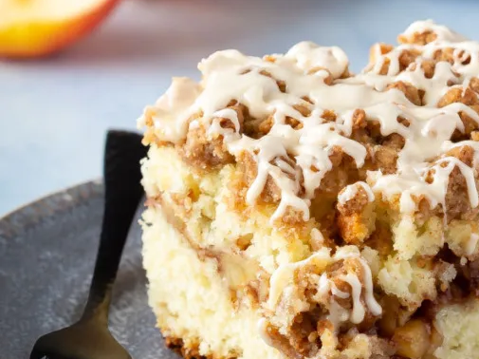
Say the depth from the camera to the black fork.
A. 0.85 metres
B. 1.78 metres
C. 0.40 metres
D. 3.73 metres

C. 0.40 metres

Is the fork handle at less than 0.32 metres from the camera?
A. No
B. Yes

A. No

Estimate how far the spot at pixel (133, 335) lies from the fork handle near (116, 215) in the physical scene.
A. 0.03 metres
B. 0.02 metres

A. 0.03 metres

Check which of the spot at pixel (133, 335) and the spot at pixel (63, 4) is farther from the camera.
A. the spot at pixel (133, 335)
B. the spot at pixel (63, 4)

B. the spot at pixel (63, 4)

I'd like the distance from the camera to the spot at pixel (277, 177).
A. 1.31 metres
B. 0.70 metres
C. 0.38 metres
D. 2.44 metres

C. 0.38 metres

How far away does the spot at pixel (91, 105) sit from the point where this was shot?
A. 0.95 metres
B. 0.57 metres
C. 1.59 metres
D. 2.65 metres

B. 0.57 metres

